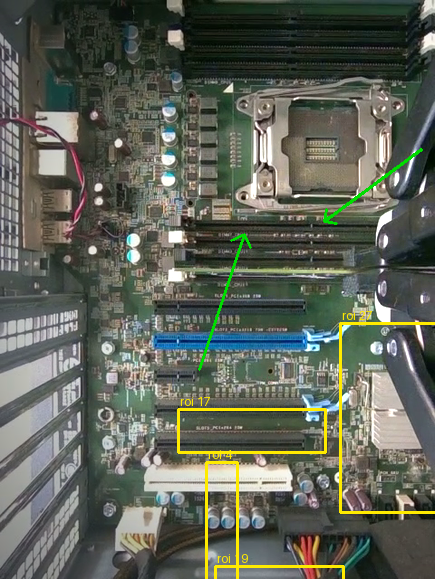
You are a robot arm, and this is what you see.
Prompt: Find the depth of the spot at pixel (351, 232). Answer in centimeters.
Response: 22 centimetres

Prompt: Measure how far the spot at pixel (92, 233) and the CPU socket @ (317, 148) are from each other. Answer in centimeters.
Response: 14 centimetres

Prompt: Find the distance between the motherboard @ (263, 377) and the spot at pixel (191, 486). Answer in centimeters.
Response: 8 centimetres

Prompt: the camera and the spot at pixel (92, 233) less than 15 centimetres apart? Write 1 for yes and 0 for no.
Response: 0

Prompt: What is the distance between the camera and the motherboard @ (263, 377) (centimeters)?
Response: 22 centimetres

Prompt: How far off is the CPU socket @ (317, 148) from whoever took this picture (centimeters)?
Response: 22 centimetres

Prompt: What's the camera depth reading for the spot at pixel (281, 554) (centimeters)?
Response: 21 centimetres

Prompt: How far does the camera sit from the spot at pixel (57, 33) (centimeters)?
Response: 19 centimetres

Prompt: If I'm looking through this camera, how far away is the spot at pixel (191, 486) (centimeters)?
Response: 21 centimetres

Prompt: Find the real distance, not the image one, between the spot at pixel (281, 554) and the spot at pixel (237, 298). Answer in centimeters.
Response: 15 centimetres

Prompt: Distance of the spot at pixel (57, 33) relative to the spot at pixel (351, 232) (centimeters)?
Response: 20 centimetres

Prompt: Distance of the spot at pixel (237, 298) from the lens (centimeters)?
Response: 22 centimetres

